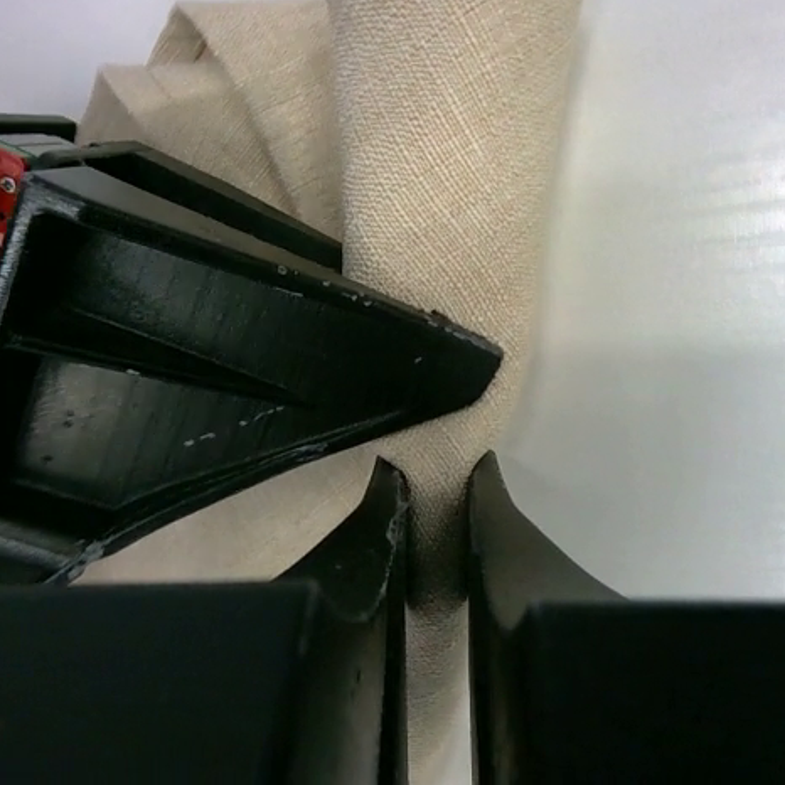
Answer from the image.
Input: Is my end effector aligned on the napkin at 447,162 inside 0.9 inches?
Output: no
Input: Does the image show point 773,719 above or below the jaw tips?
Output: below
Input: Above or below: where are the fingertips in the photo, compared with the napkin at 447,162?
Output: below
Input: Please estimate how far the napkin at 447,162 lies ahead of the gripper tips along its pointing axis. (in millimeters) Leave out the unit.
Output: 31
